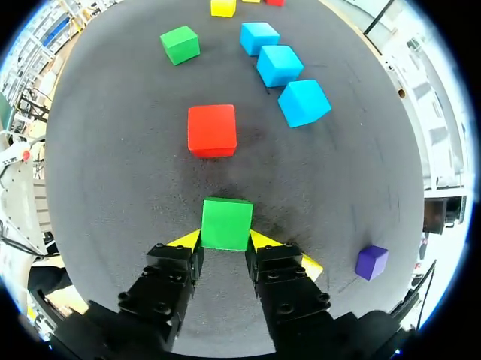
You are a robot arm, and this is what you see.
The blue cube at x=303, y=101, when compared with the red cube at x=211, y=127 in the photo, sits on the right.
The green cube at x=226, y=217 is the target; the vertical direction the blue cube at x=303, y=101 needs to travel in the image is down.
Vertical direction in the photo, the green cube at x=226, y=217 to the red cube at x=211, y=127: up.
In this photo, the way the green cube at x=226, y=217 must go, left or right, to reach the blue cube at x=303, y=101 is right.
